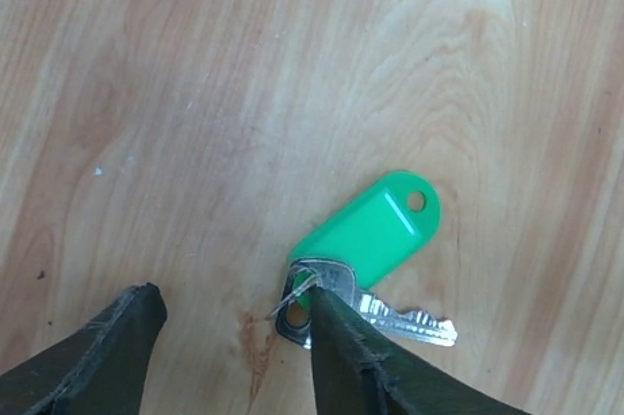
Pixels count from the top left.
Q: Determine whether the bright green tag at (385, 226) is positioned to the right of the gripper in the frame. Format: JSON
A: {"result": true}
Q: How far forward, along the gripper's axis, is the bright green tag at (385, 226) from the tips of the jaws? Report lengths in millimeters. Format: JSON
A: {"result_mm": 20}
